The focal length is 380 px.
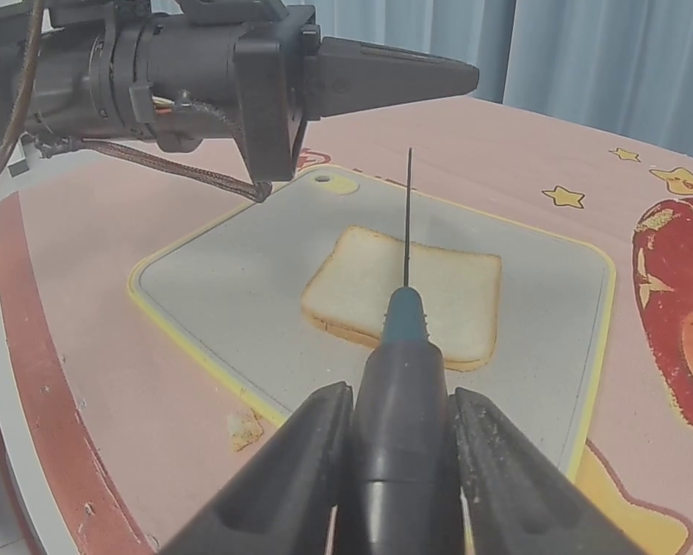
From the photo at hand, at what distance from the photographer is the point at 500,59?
2.828 feet

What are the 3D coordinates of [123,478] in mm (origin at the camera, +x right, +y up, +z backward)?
(-91, -84, -142)

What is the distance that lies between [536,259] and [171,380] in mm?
216

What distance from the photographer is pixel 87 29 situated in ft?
0.404

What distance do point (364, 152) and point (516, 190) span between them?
0.153 meters

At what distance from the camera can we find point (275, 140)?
0.129 metres

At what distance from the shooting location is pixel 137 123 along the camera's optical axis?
0.140 meters

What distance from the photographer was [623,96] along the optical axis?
0.726 metres

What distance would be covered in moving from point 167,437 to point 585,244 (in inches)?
10.46

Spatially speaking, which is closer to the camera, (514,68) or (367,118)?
(367,118)

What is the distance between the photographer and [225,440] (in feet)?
0.512

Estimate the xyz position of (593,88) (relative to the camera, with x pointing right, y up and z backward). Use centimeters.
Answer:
(59.8, 44.4, -73.0)

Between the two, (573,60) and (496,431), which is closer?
(496,431)

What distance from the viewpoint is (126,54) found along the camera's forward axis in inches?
4.90

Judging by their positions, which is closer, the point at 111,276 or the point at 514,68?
the point at 111,276

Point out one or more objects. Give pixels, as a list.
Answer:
- slice (434, 317)

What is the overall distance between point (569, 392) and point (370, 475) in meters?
0.121

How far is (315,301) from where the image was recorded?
196 millimetres
